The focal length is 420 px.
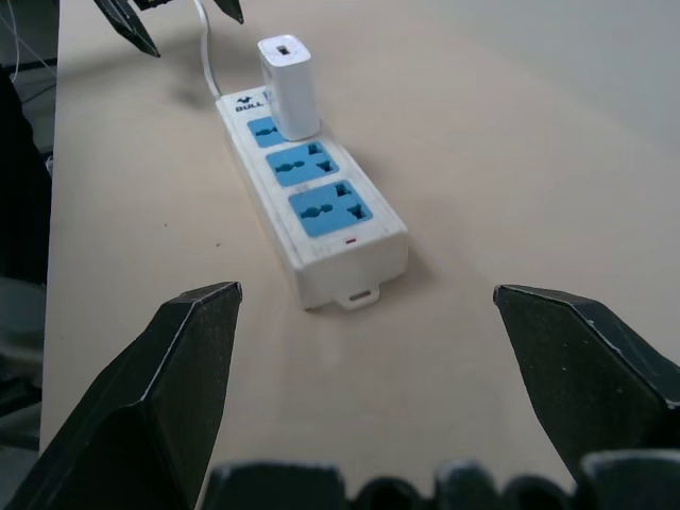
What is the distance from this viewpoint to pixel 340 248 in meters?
0.185

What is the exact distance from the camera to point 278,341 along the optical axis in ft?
0.627

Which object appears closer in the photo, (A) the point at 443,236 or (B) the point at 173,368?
(B) the point at 173,368

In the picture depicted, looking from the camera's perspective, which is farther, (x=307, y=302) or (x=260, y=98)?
(x=260, y=98)

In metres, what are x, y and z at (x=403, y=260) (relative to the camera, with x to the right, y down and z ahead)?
(0.033, 0.003, 0.200)

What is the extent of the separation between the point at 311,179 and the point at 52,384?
15.4 cm

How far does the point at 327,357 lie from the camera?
0.605ft

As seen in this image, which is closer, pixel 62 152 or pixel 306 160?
pixel 306 160

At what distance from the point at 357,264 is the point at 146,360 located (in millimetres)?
133

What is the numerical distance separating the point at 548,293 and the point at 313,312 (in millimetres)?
129

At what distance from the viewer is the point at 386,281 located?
20.3cm

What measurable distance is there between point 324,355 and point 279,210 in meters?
0.071

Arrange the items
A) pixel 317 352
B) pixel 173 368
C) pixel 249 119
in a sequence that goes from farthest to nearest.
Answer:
pixel 249 119, pixel 317 352, pixel 173 368

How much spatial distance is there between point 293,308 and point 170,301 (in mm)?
128

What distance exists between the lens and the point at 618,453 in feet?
0.209

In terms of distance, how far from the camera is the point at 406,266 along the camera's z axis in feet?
0.666

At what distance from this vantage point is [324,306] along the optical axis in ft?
0.669

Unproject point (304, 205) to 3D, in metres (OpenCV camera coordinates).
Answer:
(-0.015, -0.023, 0.204)

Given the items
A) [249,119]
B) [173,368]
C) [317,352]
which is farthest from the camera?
[249,119]

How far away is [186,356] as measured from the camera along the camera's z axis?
0.069 metres

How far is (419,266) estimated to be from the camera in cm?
21.9

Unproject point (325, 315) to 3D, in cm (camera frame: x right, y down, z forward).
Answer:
(-0.4, 2.9, 20.1)

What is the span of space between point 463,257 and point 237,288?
0.146m
